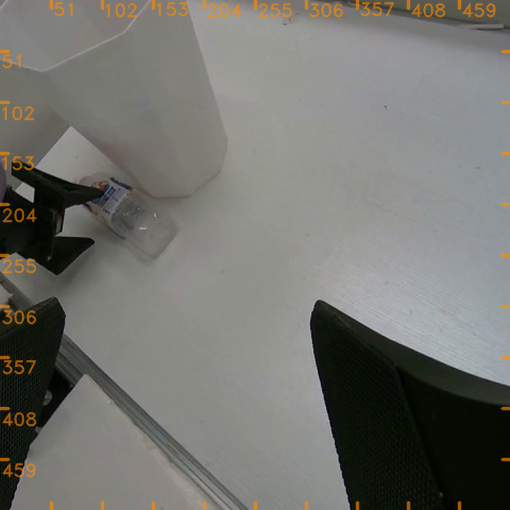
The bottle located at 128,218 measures 6 cm across.
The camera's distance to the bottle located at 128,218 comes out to 59 cm.
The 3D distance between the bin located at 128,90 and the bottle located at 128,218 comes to 19 cm.
